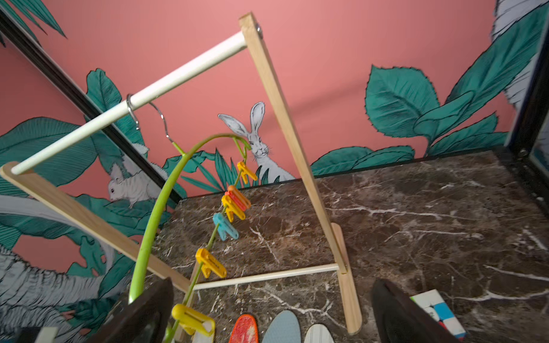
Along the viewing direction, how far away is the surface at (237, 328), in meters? 0.442
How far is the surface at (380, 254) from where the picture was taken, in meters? 0.442
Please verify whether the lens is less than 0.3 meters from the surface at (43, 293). no
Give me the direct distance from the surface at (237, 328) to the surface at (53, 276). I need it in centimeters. 59.2
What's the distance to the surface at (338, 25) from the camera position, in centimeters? 44.0
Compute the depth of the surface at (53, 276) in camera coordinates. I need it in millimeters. 576
